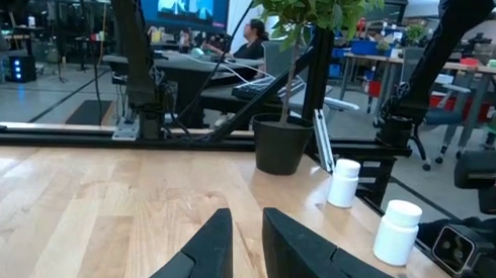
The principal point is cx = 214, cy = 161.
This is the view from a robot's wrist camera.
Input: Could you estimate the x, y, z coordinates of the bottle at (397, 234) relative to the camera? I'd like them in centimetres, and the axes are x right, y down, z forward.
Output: (21.5, 8.5, 38.3)
